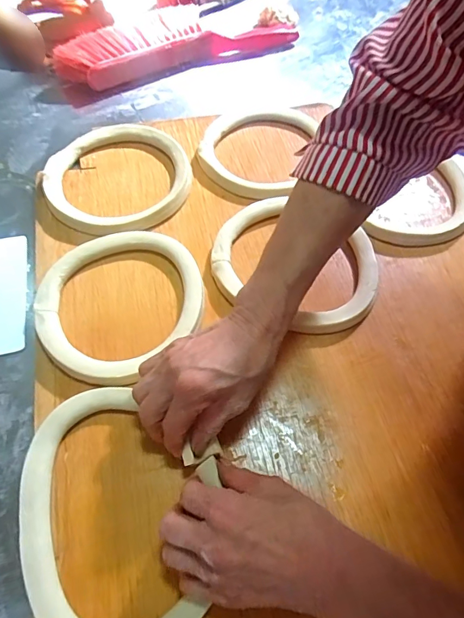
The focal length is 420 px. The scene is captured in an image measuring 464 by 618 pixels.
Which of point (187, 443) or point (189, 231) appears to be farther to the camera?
point (189, 231)

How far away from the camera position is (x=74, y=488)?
0.350 meters

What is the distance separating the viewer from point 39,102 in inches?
24.74

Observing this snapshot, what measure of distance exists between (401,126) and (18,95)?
593mm

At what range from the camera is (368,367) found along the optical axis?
41.4 centimetres

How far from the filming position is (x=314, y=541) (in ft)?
0.839

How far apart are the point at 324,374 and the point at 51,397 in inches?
10.16

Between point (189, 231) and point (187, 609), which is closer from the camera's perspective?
point (187, 609)

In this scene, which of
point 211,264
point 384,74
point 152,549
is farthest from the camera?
point 211,264

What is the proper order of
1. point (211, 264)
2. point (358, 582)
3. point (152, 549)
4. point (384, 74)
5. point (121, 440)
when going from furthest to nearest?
point (211, 264) > point (121, 440) > point (152, 549) > point (384, 74) > point (358, 582)

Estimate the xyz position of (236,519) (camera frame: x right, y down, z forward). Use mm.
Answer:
(3, 131, 260)

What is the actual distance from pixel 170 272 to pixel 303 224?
18.5cm

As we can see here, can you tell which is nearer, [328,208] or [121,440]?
[328,208]

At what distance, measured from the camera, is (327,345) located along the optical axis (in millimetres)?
425

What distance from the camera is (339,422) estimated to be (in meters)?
0.383

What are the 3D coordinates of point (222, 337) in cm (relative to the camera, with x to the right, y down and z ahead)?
(-0.8, 2.3, 33.3)

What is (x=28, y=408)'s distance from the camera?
0.386 metres

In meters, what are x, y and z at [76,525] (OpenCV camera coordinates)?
(-0.124, 0.173, 0.336)

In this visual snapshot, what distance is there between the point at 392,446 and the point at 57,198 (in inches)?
17.81

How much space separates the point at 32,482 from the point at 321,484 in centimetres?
23.7

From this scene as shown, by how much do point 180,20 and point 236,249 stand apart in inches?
16.94

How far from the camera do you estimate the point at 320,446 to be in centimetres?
37.2

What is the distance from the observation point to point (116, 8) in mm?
1157
